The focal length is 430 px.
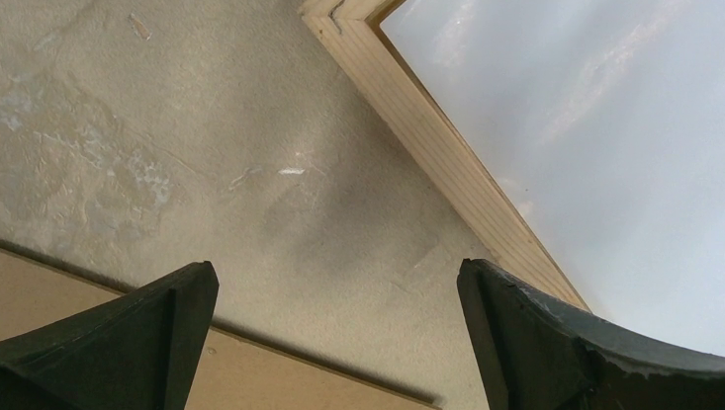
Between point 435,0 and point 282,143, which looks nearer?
point 435,0

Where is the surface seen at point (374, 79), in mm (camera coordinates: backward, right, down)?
(-128, 4, -38)

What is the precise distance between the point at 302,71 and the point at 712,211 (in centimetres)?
16.2

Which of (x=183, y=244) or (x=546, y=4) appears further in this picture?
(x=183, y=244)

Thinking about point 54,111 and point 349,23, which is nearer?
point 349,23

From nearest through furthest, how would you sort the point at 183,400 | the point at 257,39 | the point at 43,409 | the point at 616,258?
the point at 43,409 → the point at 183,400 → the point at 257,39 → the point at 616,258

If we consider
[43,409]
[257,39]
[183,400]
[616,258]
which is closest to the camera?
[43,409]

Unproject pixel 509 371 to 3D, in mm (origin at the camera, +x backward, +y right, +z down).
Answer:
(-111, 38, 43)

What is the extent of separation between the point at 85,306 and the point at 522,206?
19.6 cm

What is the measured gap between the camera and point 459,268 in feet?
0.58

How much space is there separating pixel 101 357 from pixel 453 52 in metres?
0.13

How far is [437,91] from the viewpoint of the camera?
147 mm

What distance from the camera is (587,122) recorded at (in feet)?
0.49

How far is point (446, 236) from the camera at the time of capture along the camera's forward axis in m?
0.17

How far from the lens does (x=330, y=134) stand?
15.7 centimetres

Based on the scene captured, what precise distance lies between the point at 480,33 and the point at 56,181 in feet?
0.57

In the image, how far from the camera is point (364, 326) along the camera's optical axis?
0.634ft

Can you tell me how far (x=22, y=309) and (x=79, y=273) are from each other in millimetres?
37

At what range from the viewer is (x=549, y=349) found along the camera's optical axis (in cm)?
8.8

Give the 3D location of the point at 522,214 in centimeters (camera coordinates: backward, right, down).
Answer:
(-16.5, 6.2, 0.4)

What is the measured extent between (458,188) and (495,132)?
0.089 feet

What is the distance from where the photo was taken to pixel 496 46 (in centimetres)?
14.0

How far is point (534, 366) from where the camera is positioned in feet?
0.31
